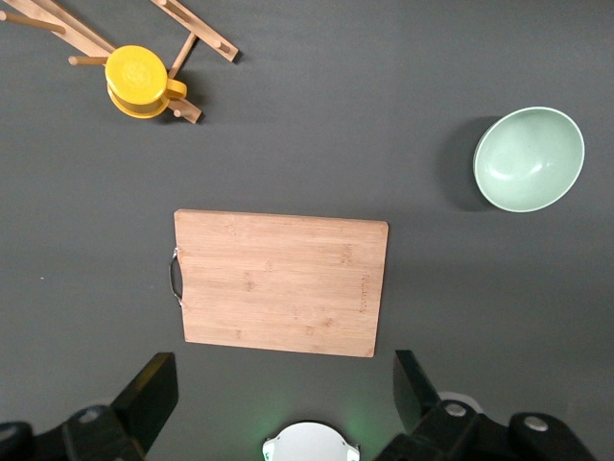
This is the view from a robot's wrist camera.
Could you estimate how far pixel (161, 203) is from the camera? In centimeters, please.
Answer: 58.7 cm.
Find the depth of pixel (341, 147). In centimeters, please.
Answer: 53.9 cm.
how far is it pixel (35, 51) to pixel (549, 206)
In centimeters, please.
Answer: 77.6 cm.
Please report the distance between the lens and pixel (35, 51). In centimeters, please.
Answer: 53.0 cm.
How far into the scene is pixel (522, 334), counting from the camera? In centimeters, please.
Answer: 60.8 cm.
Which is more close to camera, pixel (214, 173) or pixel (337, 414)?
Answer: Pixel (214, 173).
the depth at pixel (549, 206)? In centimeters, please.
Answer: 54.1 cm.
